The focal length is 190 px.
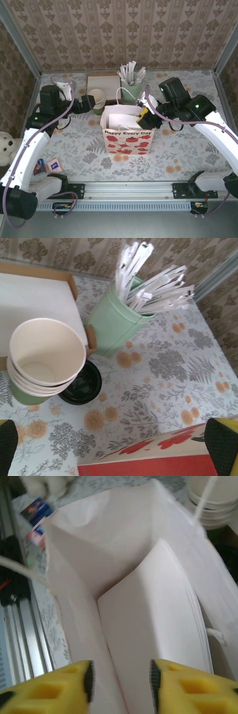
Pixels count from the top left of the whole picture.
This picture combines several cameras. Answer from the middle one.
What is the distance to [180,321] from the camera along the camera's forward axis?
0.715m

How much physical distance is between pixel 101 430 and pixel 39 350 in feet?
0.647

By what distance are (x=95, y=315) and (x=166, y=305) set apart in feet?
0.462

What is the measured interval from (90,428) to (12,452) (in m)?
0.289

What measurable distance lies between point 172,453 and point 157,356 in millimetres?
408

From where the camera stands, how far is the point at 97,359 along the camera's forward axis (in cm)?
44.5

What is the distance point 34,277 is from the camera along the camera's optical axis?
1.358 feet

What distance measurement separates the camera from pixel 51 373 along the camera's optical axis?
0.317 metres

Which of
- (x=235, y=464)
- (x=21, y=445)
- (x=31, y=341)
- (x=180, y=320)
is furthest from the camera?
(x=180, y=320)

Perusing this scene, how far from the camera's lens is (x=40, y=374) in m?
0.307

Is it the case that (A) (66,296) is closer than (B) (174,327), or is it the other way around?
(A) (66,296)

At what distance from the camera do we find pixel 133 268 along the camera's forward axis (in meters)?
0.365

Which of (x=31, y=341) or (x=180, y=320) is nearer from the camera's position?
(x=31, y=341)

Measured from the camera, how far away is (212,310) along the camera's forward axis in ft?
2.837

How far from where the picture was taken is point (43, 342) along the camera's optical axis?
27.0 cm

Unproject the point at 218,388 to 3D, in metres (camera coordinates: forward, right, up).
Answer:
(0.639, 0.318, -0.100)

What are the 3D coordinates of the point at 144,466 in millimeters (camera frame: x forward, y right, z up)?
(184, 24, -104)
